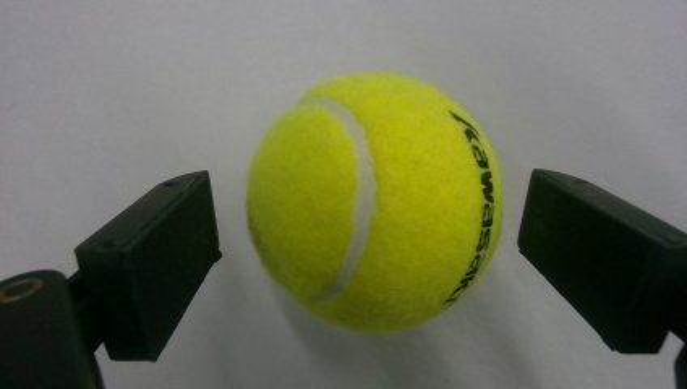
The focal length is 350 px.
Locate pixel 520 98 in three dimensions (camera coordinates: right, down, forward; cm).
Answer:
(7.1, -3.8, 13.9)

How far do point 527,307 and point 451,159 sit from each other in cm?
8.2

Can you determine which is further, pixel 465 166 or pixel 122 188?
pixel 122 188

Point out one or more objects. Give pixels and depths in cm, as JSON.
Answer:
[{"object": "yellow tennis ball", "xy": [375, 201], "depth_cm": 6.8}]

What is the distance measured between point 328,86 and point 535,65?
0.104 metres

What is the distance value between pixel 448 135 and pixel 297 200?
0.034 metres

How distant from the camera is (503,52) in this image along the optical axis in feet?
0.469

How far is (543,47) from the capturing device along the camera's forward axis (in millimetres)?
143

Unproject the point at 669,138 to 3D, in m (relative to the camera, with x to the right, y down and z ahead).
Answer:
(0.125, -0.021, 0.134)

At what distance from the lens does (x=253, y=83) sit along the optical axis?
0.142 meters

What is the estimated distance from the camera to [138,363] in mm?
122

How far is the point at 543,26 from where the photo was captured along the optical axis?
0.145m

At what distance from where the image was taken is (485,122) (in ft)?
0.450

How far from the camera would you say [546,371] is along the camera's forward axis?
119 mm

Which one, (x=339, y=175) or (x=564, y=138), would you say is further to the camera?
(x=564, y=138)

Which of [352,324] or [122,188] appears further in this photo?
[122,188]

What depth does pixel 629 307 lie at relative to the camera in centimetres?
6.4

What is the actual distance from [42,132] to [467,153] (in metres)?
0.160
